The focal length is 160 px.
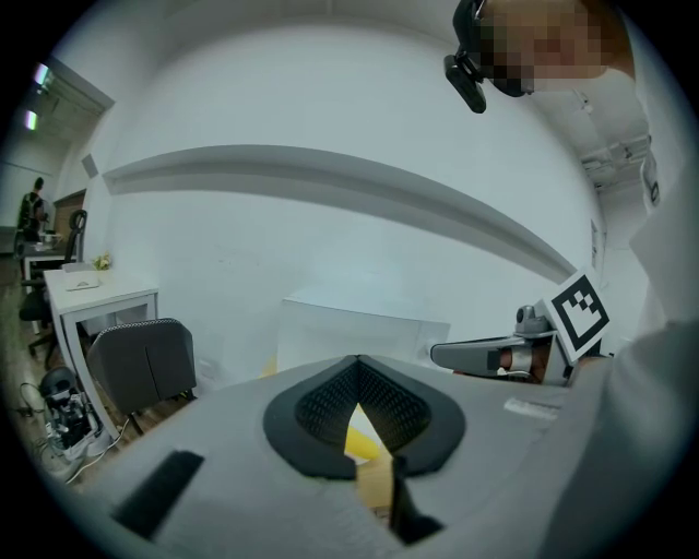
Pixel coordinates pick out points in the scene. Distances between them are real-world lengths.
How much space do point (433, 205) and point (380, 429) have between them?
2.751 feet

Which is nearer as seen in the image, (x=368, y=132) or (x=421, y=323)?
(x=421, y=323)

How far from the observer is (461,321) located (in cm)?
76.3

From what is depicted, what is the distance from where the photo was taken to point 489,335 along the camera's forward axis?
2.591ft

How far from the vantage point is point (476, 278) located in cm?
74.6

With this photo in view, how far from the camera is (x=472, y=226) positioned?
71.9 cm

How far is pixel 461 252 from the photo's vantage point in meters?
0.727

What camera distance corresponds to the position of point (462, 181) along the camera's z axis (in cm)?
54.2

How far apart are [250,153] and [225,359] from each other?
1013 millimetres

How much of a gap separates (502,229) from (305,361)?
1.145 m

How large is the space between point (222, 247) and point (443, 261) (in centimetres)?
105.0

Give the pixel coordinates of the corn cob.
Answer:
[359,440]

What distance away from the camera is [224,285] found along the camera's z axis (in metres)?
0.666

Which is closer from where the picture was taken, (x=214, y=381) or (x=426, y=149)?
(x=426, y=149)

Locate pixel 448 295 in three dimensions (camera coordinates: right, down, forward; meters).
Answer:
(0.475, 0.087, 0.743)

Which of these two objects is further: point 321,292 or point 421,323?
point 321,292

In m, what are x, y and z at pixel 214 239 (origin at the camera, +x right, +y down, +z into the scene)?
(-0.653, -0.182, 0.642)

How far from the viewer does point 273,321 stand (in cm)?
69.8
